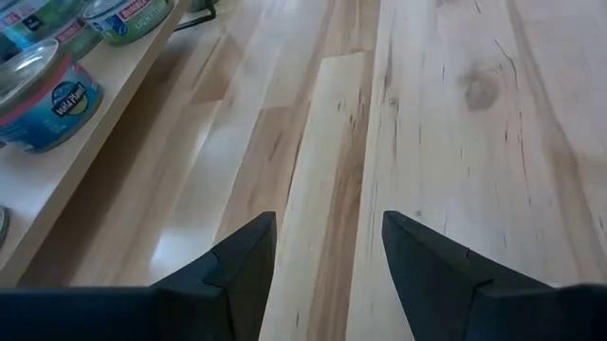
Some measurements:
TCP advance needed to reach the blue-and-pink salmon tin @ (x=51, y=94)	12.6 centimeters
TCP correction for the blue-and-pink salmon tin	Left: 19.2 centimeters, up: 3.5 centimeters
